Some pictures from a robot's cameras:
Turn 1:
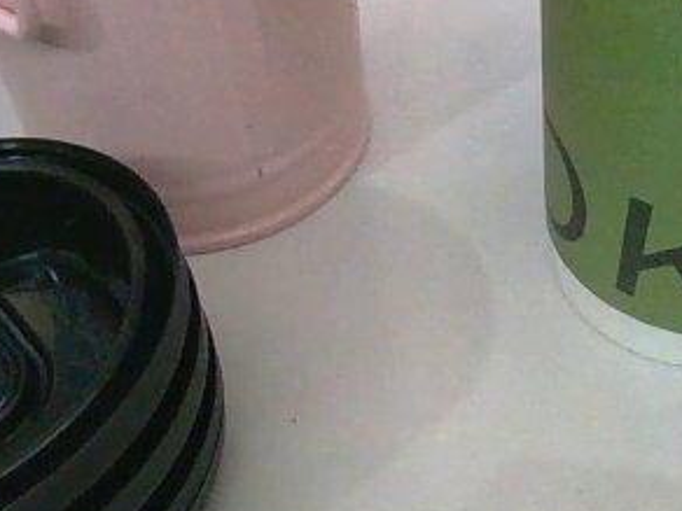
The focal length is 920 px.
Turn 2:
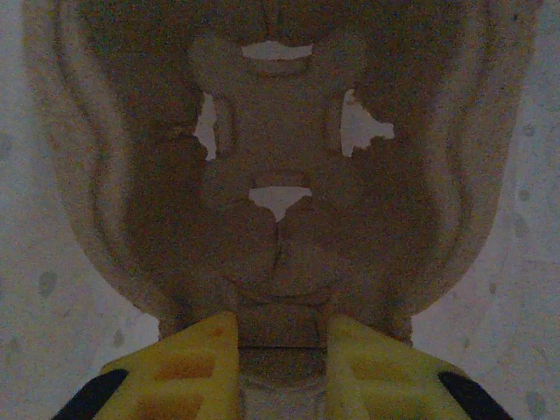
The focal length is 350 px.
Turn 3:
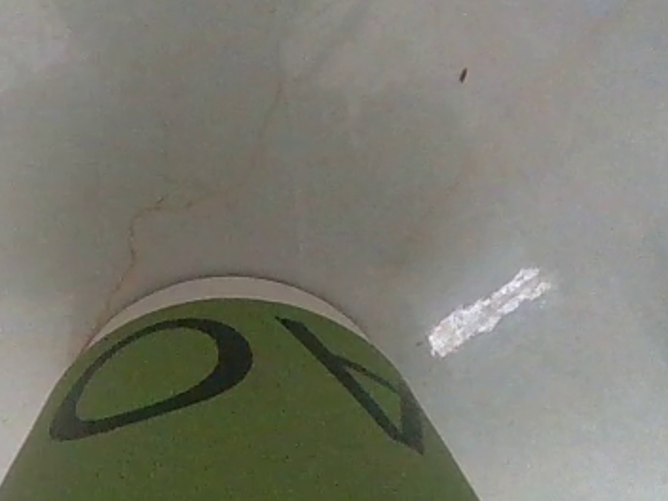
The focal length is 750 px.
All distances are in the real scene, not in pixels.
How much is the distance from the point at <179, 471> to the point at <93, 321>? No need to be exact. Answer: 6 cm
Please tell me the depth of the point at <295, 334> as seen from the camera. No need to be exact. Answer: 10 cm
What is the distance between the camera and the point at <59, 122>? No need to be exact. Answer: 11 cm
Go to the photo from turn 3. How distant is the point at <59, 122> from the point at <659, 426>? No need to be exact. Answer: 12 cm
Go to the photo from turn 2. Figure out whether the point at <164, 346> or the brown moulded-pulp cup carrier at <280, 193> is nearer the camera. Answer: the point at <164, 346>
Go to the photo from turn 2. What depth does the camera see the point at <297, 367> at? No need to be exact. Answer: 9 cm
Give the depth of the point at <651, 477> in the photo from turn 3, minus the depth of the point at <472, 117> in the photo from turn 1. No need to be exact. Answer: -9 cm
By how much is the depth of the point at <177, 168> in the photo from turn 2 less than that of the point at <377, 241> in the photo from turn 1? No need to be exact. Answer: 12 cm
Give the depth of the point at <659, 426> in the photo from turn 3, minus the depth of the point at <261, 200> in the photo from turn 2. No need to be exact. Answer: 3 cm
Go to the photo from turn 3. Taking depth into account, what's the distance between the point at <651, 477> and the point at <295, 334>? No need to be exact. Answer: 9 cm
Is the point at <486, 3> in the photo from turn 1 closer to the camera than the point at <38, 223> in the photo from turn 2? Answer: nope
